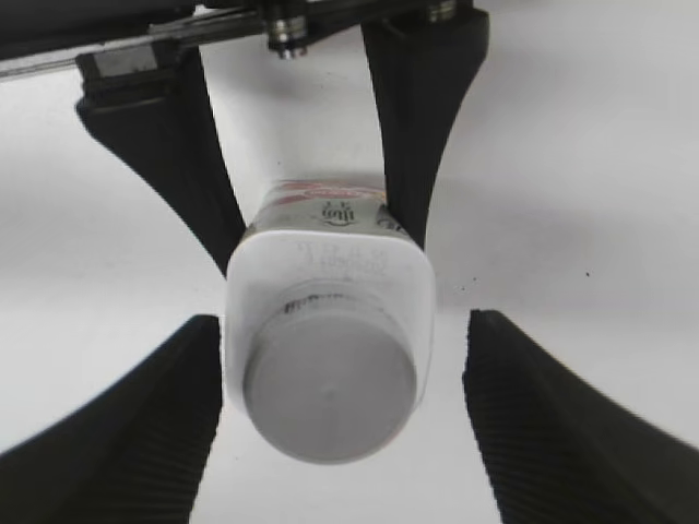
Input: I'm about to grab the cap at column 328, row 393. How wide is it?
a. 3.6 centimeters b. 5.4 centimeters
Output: a
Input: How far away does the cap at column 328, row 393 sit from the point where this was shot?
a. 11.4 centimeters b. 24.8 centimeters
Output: a
